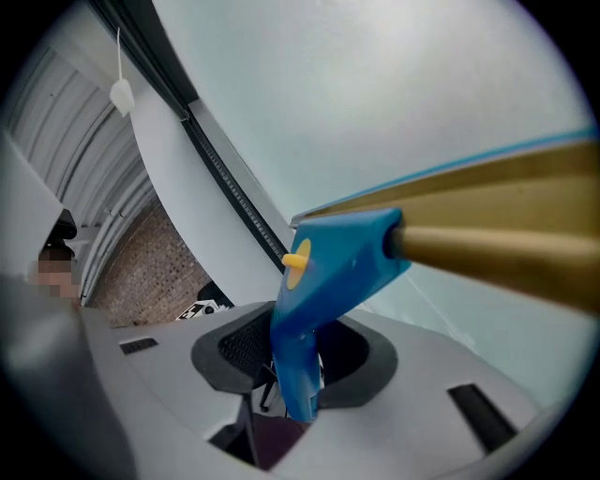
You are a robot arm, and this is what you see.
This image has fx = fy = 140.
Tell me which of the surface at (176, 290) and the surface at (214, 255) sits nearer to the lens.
the surface at (214, 255)
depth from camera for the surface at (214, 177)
around 15 inches
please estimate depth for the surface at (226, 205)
around 17 inches
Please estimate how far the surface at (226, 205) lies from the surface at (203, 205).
around 3 inches
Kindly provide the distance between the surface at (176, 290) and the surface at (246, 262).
around 65 inches
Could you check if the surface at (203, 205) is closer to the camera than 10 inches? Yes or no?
no
